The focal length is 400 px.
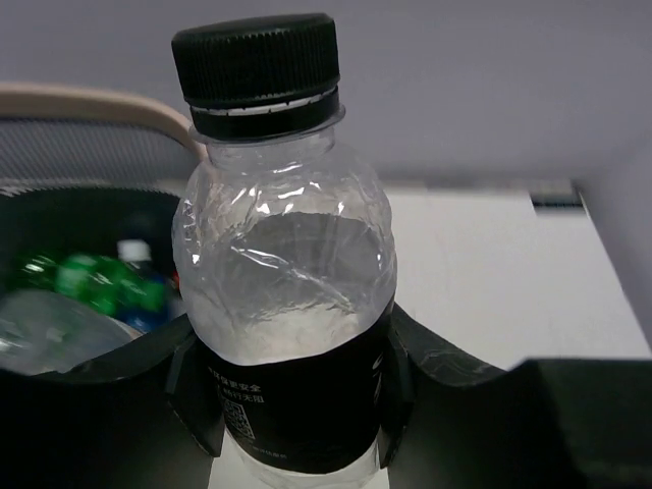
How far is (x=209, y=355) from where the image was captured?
0.092 m

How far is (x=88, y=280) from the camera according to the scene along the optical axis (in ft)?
1.386

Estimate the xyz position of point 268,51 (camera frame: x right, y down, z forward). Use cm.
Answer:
(-0.9, -3.5, 7.1)

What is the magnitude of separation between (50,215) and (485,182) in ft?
2.203

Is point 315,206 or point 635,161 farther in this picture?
point 635,161

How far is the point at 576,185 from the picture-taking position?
0.765 metres

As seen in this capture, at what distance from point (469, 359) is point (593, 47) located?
1.900 feet

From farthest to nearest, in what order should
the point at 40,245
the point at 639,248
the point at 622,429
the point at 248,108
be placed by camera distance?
the point at 639,248, the point at 40,245, the point at 248,108, the point at 622,429

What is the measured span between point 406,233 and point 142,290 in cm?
41.9

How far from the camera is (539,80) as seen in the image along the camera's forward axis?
20.80 inches

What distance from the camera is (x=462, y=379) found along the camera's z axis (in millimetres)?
64

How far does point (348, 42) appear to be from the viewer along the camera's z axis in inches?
17.91

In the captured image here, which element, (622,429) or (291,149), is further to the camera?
(291,149)

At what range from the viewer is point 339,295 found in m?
0.086

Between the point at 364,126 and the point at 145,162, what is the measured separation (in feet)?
1.064

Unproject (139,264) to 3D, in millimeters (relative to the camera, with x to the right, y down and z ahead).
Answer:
(-205, 18, 455)

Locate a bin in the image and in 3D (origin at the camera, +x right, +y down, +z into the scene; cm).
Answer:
(87, 102), at (-17.8, -11.2, 30.4)

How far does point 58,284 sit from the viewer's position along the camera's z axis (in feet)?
1.365
